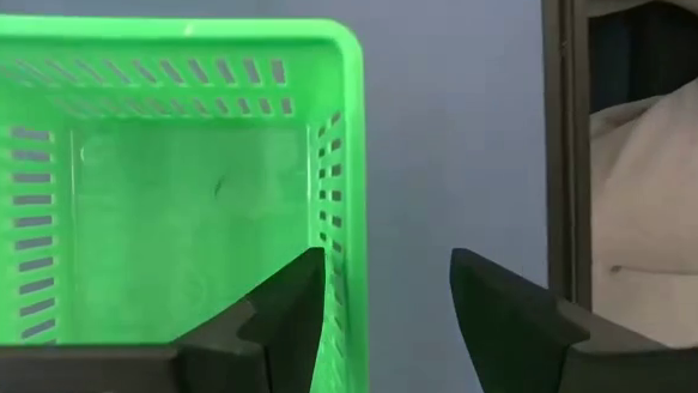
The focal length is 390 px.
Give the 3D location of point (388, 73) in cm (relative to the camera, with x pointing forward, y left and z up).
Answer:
(16.0, -1.6, 5.1)

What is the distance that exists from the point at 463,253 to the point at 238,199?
0.303 ft

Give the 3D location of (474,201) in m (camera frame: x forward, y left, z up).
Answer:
(0.166, -0.054, -0.002)

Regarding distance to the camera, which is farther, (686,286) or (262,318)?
(686,286)

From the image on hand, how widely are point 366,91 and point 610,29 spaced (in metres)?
0.388

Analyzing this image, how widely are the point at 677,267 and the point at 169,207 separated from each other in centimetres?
37.5

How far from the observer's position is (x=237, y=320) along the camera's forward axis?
6.4cm

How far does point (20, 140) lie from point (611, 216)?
354 millimetres

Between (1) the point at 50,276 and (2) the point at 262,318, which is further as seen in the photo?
(1) the point at 50,276

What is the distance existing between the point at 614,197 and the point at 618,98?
16.5cm

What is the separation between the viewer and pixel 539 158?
168 mm

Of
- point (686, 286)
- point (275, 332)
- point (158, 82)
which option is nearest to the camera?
point (275, 332)

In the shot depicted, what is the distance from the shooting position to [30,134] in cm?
13.2

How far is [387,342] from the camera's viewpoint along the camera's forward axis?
16.7 cm

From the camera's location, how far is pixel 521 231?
0.169m

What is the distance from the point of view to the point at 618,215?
0.961 feet

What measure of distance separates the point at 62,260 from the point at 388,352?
0.439 feet

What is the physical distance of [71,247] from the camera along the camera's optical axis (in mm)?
148

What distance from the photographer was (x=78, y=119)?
0.479ft

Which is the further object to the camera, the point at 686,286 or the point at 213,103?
the point at 686,286

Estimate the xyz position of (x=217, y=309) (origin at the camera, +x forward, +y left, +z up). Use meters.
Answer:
(0.155, 0.053, -0.045)

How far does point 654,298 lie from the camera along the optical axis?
32.3 cm

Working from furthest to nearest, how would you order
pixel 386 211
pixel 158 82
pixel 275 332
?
1. pixel 386 211
2. pixel 158 82
3. pixel 275 332
